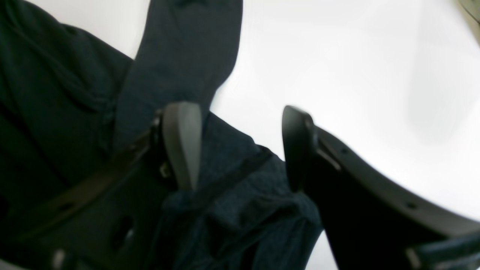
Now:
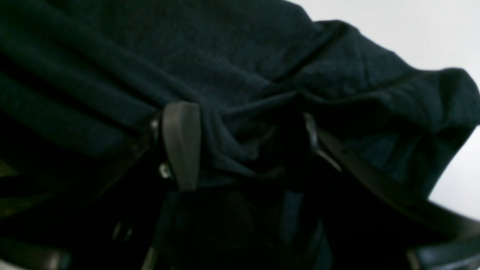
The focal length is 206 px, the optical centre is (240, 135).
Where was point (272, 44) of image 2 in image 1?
[234, 156]
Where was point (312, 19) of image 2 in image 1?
[257, 144]
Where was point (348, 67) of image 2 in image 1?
[274, 175]
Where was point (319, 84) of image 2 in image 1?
[258, 184]
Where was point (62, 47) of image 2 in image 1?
[101, 145]
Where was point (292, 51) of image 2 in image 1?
[245, 162]
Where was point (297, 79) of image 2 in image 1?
[246, 180]
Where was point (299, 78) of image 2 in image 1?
[247, 179]
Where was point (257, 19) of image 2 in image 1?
[226, 142]
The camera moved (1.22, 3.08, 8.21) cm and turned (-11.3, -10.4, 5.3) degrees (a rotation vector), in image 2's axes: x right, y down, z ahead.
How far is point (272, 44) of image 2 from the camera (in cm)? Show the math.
Match in image 1: (234, 156)
Lens distortion: small
Without the rotation = (234, 156) rotated by (11.3, 10.4, -5.3) degrees = (272, 114)
Disparity in y = 114 − 44 = 70 px
Pixels from centre = 114 − 135 = -21 px
Depth = (focal length × move down − pixels from centre × move ahead) / disparity = (206 × 3.08 − (-21) × 8.21) / 70 = (634.48 − (-172.41)) / 70 = 806.89 / 70 = 11.5 cm
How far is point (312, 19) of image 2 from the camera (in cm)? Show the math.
Match in image 1: (257, 144)
Lens distortion: small
Without the rotation = (257, 144) rotated by (11.3, 10.4, -5.3) degrees = (295, 99)
Disparity in y = 99 − 19 = 80 px
Pixels from centre = 99 − 135 = -36 px
Depth = (focal length × move down − pixels from centre × move ahead) / disparity = (206 × 3.08 − (-36) × 8.21) / 80 = (634.48 − (-295.56)) / 80 = 930.04 / 80 = 11.6 cm
